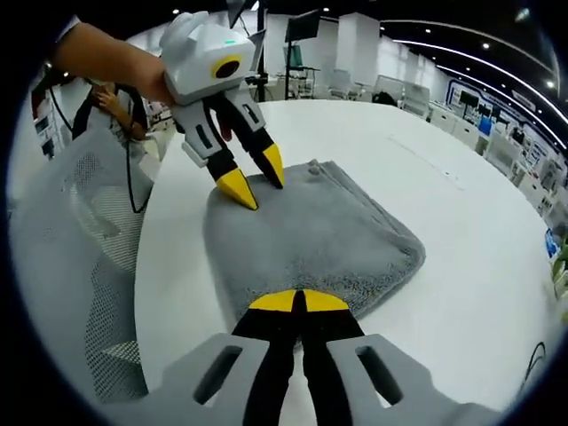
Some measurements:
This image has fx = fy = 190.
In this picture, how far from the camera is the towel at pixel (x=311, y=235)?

approximately 17 centimetres

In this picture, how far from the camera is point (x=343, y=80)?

approximately 285 centimetres

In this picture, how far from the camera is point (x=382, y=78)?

approximately 217 centimetres

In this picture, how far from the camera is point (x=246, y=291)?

approximately 13 centimetres

